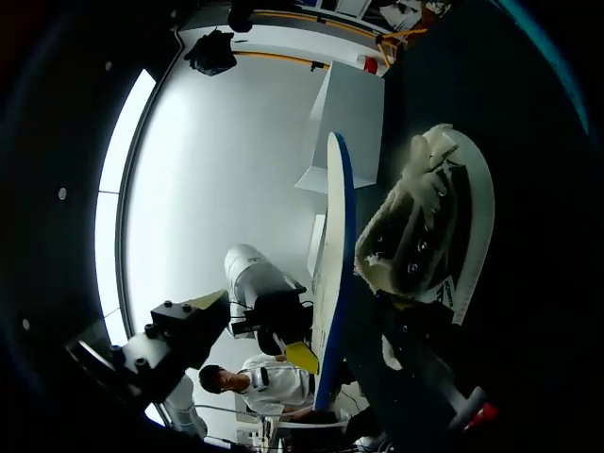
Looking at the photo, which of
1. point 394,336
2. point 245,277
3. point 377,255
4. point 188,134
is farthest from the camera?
point 188,134

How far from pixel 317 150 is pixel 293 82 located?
165.4cm

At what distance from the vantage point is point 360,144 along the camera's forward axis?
37.8 cm

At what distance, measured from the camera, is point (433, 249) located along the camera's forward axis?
0.127m

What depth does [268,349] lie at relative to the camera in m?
0.241

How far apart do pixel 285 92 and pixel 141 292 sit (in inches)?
94.02

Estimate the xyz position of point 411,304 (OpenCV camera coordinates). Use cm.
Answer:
(5.4, 4.0, 8.3)

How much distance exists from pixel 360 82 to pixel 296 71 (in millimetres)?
1638

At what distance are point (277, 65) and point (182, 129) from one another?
1.101 metres

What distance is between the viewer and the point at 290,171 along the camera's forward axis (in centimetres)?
156.2

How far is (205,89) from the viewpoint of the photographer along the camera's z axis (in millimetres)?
1397

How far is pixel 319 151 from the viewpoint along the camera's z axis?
36.6 centimetres

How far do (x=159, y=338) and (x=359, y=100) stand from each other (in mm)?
487

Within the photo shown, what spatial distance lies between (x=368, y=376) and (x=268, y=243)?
4.511 ft

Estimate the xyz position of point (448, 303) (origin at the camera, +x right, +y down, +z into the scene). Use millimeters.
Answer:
(120, 65, 122)

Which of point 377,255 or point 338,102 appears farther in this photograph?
point 338,102

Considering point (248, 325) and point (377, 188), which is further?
point (377, 188)

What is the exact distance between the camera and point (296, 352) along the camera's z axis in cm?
16.6

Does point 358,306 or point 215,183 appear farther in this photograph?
point 215,183

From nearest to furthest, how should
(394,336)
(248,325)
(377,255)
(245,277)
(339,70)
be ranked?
(394,336) < (377,255) < (248,325) < (245,277) < (339,70)

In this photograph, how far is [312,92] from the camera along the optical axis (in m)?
1.540

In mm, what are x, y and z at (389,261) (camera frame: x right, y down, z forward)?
(68, 29, 145)

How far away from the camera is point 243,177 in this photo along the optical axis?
151.1cm
